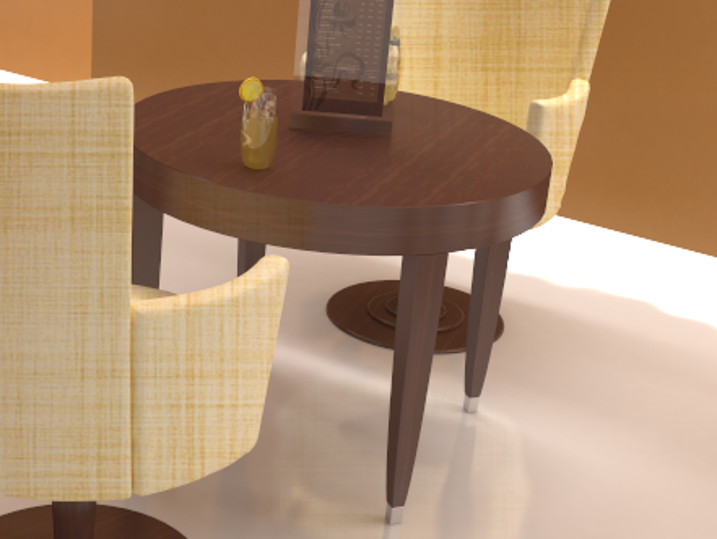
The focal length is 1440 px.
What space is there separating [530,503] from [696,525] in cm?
34

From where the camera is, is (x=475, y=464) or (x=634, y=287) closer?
(x=475, y=464)

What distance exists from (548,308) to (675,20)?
0.89 meters

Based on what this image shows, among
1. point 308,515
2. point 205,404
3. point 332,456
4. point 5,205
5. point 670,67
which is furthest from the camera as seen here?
point 670,67

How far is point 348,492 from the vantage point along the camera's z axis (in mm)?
2960

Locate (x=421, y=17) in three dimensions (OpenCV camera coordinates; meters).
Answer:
(0.17, -0.67, 3.89)

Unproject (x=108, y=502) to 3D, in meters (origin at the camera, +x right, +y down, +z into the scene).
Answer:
(-0.50, 0.46, 2.84)

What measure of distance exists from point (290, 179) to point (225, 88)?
0.63 metres

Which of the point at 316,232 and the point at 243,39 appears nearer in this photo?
the point at 316,232

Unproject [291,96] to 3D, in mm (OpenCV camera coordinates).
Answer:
(-147, -379, 3204)

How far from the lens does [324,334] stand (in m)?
3.70

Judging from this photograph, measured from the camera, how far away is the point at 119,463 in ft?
7.05

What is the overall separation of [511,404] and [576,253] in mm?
1139

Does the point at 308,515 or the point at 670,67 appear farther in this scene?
the point at 670,67

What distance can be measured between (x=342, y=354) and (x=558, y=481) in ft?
2.41

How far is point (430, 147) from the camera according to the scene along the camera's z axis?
2939mm

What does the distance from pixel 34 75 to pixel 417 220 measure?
313 cm

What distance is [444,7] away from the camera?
12.8 ft

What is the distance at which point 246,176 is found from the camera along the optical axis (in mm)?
2649

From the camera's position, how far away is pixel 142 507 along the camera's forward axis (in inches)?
111

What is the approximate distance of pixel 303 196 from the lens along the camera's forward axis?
2.57m

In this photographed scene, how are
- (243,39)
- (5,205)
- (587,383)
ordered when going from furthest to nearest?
1. (243,39)
2. (587,383)
3. (5,205)

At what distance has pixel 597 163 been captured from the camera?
14.2 ft
